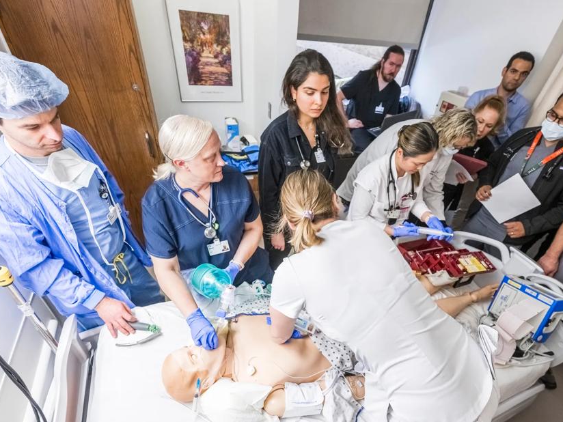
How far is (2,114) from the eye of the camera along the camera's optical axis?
3.58 ft

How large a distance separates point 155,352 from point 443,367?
1.23 meters

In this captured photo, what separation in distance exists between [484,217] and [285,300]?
1908 mm

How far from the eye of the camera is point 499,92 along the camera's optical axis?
2.68 meters

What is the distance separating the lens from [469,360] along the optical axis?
1.02 m

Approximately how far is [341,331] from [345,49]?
3.93m

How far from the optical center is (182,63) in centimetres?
267

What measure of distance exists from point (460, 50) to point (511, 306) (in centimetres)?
336

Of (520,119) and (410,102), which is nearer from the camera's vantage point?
(520,119)

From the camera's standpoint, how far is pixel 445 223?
2311mm

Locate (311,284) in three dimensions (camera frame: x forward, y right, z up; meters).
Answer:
(0.95, 0.10, -0.24)

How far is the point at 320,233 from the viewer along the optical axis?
3.27ft

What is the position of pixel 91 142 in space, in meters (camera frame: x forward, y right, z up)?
(2.19, -1.31, 0.48)

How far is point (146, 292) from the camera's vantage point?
1720 millimetres

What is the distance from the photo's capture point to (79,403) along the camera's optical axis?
1317 mm

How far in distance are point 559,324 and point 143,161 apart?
2.87m

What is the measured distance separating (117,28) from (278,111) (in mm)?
1304

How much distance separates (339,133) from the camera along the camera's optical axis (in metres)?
1.86

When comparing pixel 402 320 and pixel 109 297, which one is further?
pixel 109 297

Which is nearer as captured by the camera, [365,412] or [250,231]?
[365,412]

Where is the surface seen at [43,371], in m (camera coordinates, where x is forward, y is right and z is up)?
(1.50, -1.11, -0.76)

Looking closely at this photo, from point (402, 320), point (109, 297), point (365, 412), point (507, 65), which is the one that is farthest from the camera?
point (507, 65)

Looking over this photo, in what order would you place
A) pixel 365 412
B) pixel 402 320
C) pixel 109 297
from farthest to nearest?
pixel 109 297
pixel 365 412
pixel 402 320
